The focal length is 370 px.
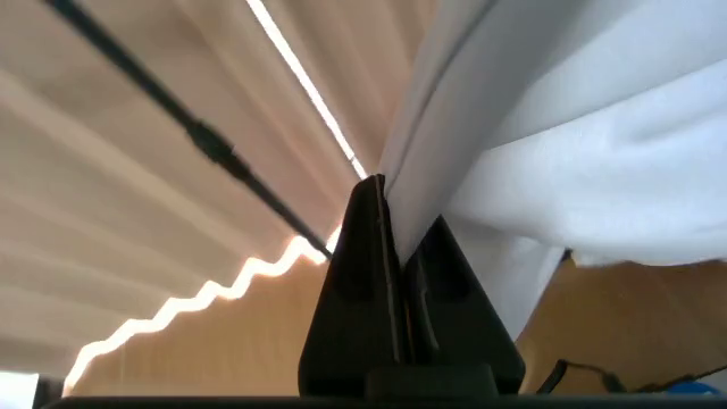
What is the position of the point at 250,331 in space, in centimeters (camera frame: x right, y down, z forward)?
(-33.4, 38.5, 111.1)

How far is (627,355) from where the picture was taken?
85.4 centimetres

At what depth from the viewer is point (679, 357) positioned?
81.7 cm

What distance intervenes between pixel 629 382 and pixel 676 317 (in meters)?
0.19

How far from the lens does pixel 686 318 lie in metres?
0.84

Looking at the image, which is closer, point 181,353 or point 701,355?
point 701,355

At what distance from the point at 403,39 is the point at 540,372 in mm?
829

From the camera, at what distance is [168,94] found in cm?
35.3

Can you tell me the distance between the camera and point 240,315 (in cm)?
114.4

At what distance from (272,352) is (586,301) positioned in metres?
0.86

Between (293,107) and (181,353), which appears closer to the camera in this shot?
(293,107)

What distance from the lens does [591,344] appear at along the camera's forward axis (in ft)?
2.90

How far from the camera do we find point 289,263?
1160mm

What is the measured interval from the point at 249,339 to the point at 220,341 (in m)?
0.10

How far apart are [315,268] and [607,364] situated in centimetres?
79.0

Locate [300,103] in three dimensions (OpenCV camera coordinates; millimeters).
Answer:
(-114, -190, 700)

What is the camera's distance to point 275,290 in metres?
1.14

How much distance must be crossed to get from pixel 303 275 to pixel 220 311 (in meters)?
0.30

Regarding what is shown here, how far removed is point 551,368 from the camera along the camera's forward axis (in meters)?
0.89

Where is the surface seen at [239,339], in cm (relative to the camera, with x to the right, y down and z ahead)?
(-36.9, 41.1, 111.4)
